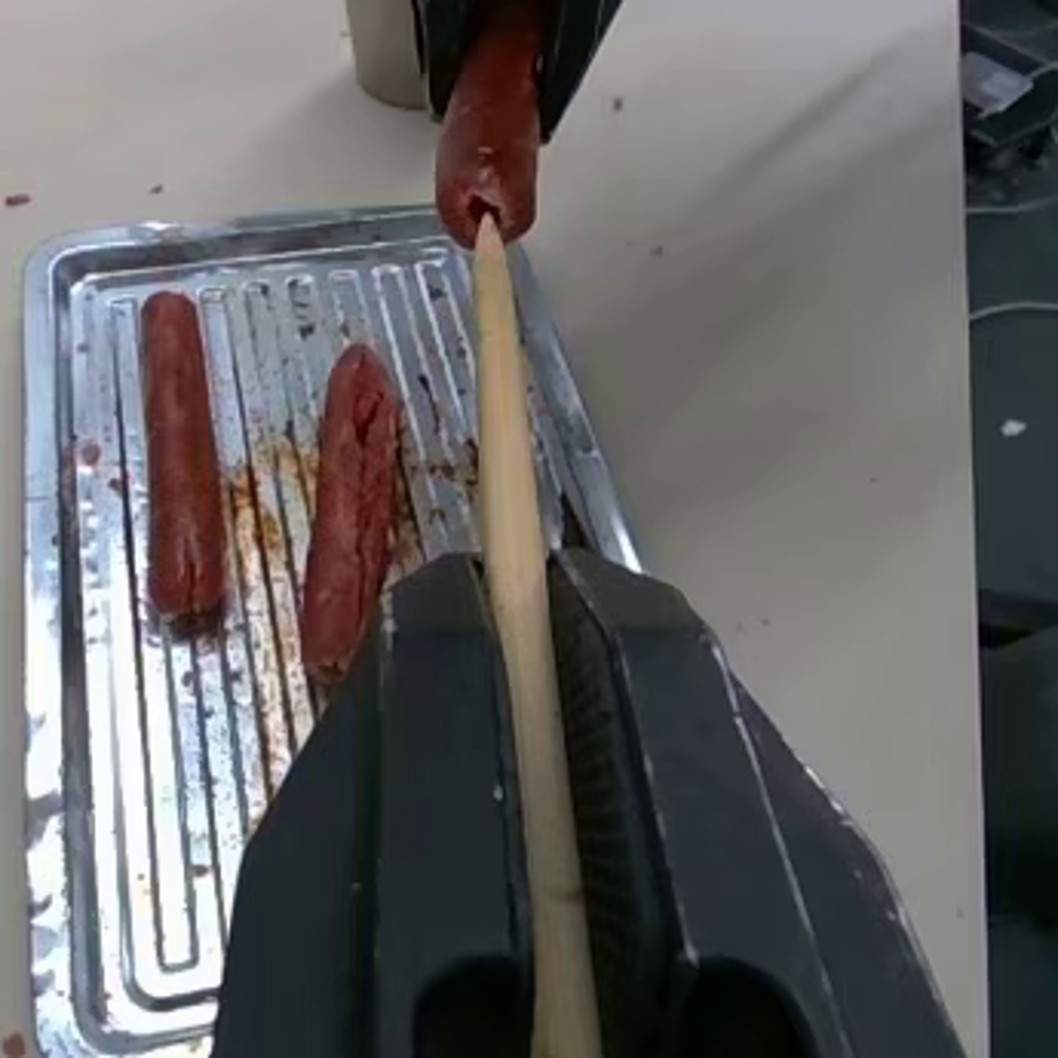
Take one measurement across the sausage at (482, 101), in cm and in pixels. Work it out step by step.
Actual size ≈ 1.3 cm
Edges: (453, 100), (535, 105)
Size in the image = sqrt((535 - 453)^2 + (105 - 100)^2) = 82 px
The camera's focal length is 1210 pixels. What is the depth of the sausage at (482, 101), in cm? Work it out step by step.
Depth = focal length * actual size / size in the image = 1210 * 1.3 / 82 = 19.2 cm
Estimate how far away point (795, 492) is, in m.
0.291
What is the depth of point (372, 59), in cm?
38.4
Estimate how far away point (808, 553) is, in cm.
28.0
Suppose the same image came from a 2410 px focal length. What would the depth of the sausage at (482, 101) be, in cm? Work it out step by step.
Depth = focal length * actual size / size in the image = 2410 * 1.3 / 82 = 38.2 cm
